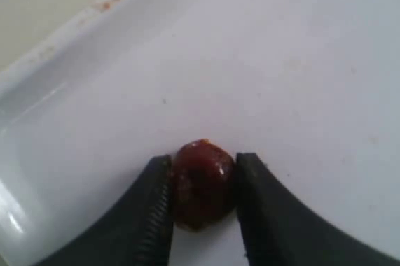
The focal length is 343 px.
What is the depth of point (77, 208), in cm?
13.0
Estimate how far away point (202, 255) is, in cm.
12.9
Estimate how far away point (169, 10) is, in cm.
12.3
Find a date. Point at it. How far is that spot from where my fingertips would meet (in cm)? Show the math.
Where the fingertips would meet: at (203, 180), depth ~ 12.0 cm
Date: at (200, 192), depth ~ 11.2 cm
Ahead = object depth - fingertip depth = 11.2 - 12.0 = -0.8 cm
Right of the fingertips ~ -0.1 cm
Down from the fingertips ~ 0.2 cm
Distance = sqrt(ahead**2 + right**2 + down**2) = sqrt((-0.8)**2 + (-0.1)**2 + 0.2**2) = 0.8 cm
